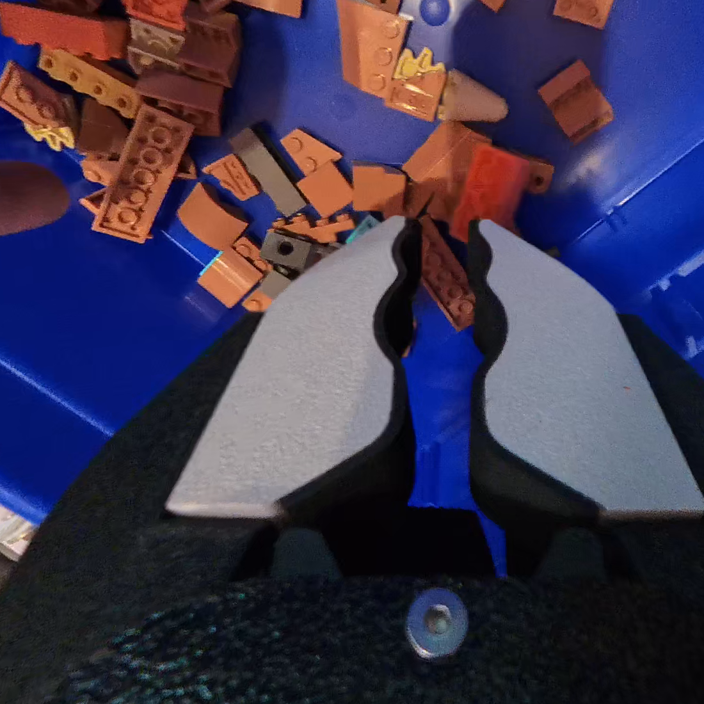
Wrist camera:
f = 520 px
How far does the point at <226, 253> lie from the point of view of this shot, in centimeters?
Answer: 19.9 cm
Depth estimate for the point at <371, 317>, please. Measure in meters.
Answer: 0.093 m
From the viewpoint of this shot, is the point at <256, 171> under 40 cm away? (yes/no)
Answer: Yes
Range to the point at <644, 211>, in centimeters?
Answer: 15.0 cm
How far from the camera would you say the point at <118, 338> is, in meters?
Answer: 0.178 m
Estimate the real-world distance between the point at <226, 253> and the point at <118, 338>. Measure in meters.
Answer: 0.046 m
